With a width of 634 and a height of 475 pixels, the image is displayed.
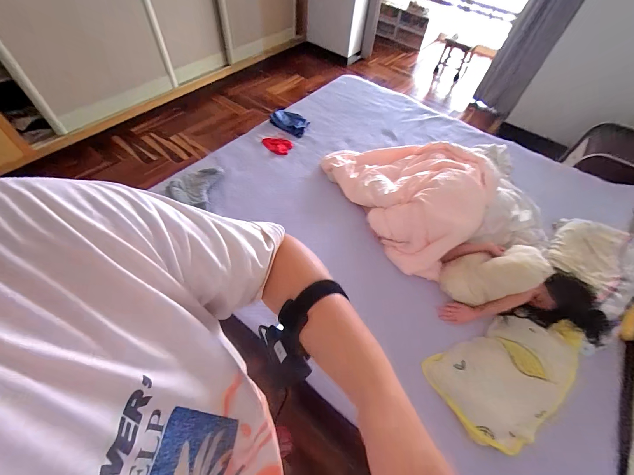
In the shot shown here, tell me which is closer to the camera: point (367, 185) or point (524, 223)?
point (524, 223)

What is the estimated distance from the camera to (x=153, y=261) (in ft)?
0.72

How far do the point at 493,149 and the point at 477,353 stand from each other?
1.16 m

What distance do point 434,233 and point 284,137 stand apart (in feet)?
3.60

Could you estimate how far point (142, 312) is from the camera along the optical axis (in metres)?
0.21

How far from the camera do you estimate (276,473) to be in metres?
0.40

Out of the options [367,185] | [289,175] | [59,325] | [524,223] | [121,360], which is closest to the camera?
[59,325]

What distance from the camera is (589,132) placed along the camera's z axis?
2001 millimetres

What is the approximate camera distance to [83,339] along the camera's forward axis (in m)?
0.18

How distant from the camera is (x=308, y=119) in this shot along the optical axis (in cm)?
185.4

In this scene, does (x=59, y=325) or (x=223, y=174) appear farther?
(x=223, y=174)

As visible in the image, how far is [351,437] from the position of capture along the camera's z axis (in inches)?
43.80

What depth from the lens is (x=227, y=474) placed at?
285 millimetres

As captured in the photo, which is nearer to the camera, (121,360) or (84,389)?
(84,389)

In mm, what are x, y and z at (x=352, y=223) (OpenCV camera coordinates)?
(176, -68, 1396)

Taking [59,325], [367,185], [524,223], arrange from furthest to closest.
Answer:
[367,185]
[524,223]
[59,325]

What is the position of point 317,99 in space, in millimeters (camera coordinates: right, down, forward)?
(4, -915, 1886)

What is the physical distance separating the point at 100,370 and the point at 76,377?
1.2cm

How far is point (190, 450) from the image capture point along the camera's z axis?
0.779 feet

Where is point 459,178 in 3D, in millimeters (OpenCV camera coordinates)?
(539, -223, 1079)

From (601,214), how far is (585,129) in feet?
2.91

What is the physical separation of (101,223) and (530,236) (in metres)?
1.33

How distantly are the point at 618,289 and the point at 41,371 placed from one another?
1.60m
